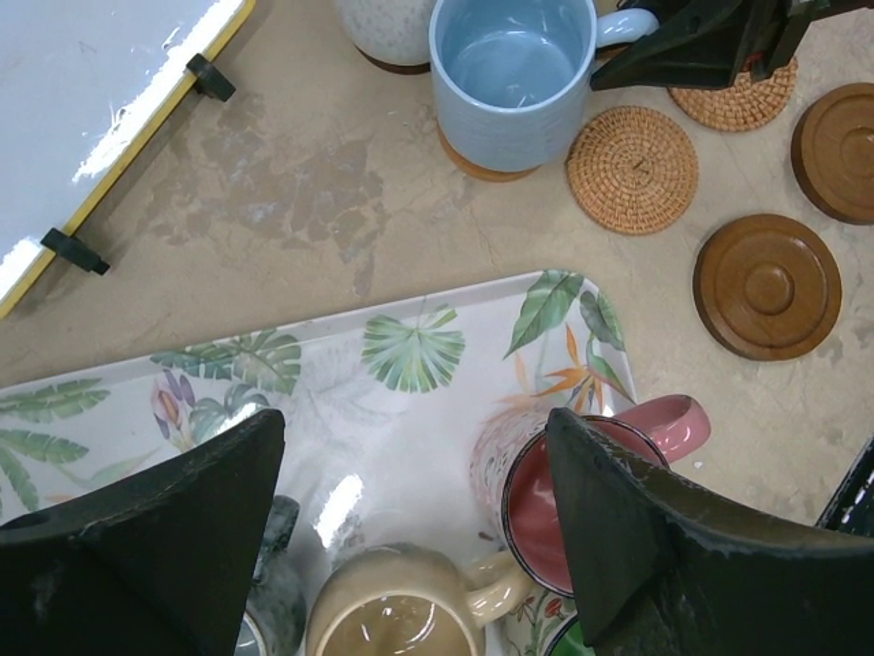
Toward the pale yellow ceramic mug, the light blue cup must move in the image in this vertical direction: down.
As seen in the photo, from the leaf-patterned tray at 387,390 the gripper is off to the right.
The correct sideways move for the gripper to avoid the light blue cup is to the left.
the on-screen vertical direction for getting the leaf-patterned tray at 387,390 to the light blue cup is up
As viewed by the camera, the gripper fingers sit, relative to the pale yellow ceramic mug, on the right.
